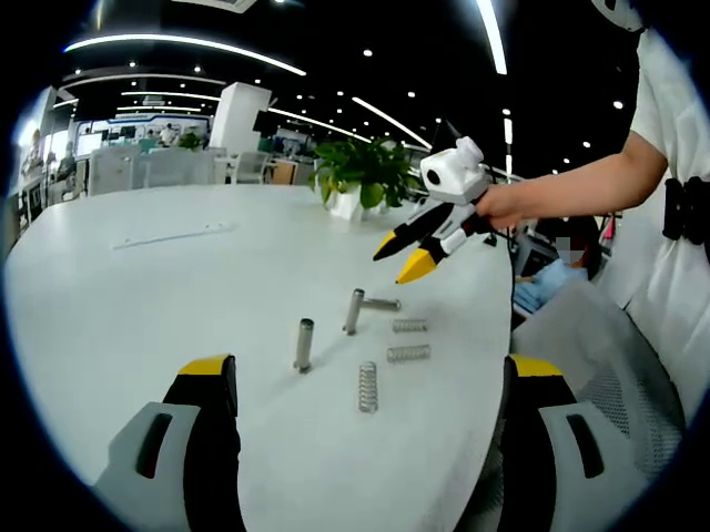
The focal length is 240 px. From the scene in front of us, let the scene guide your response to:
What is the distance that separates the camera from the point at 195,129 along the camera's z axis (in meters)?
4.198

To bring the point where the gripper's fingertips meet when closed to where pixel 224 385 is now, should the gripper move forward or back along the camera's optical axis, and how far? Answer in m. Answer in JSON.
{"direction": "back", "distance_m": 0.053}

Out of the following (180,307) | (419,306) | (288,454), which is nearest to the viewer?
(288,454)

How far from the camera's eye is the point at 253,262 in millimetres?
362

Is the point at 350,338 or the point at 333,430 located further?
the point at 350,338

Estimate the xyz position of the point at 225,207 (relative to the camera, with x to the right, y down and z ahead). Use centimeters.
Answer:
(-41.5, -15.6, 59.7)

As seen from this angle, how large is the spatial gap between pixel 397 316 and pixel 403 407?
0.154 meters

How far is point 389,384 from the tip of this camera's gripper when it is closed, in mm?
116

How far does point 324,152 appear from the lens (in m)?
0.771

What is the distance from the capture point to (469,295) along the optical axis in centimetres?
45.9

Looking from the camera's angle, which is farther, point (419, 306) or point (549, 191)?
point (419, 306)

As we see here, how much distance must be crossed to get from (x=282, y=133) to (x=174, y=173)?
571.8cm

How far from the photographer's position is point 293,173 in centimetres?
443.9

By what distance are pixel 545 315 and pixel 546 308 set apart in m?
0.014

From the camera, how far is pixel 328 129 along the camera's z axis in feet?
18.524

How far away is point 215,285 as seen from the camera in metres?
0.274

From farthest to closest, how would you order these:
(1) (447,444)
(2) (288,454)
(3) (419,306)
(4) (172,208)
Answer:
(4) (172,208) > (3) (419,306) > (1) (447,444) > (2) (288,454)

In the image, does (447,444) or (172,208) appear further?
(172,208)

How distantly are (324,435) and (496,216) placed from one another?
1.044 feet

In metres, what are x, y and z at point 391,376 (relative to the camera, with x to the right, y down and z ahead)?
(0.026, 0.119, 0.220)

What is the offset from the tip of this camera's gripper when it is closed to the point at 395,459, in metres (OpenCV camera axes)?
(0.019, 0.096, 0.017)

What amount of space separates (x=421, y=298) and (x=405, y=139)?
242.90 inches

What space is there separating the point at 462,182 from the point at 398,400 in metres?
0.254

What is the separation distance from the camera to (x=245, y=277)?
313 mm

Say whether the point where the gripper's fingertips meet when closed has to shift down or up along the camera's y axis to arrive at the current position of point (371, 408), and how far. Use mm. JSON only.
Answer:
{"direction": "down", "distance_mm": 72}

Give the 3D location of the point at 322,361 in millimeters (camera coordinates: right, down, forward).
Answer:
(-43, 102, 217)

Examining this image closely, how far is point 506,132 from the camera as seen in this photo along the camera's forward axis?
3.723 meters
